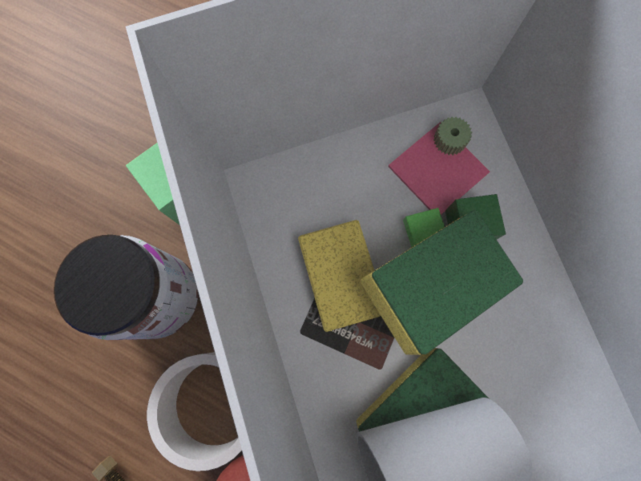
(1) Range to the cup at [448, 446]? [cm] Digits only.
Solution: 30.2
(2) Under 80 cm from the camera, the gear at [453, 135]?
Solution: Yep.
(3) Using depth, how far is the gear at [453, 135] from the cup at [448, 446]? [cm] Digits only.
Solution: 28.6
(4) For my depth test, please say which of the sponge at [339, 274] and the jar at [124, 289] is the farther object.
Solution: sponge
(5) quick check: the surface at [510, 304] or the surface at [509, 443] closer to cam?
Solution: surface at [509, 443]
